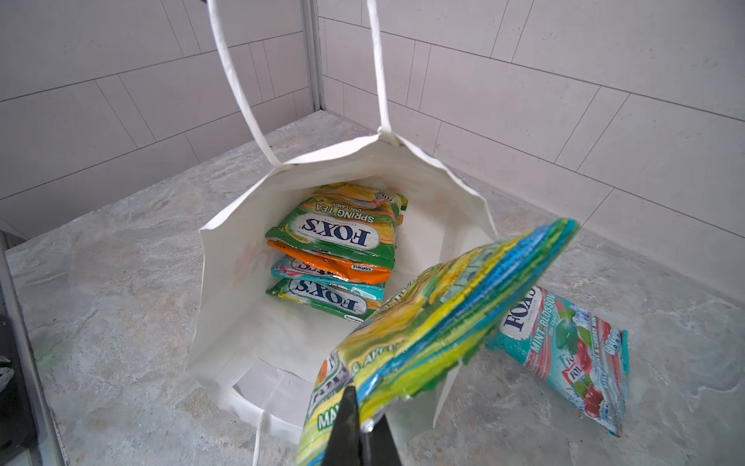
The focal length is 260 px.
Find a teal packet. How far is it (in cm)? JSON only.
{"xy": [288, 267], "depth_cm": 31.1}
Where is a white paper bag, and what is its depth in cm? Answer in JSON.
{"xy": [265, 340], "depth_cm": 27.0}
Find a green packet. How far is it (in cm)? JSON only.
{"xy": [324, 296], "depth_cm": 30.8}
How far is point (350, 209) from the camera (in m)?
0.321
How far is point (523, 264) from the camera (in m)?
0.082
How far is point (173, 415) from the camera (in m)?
0.293
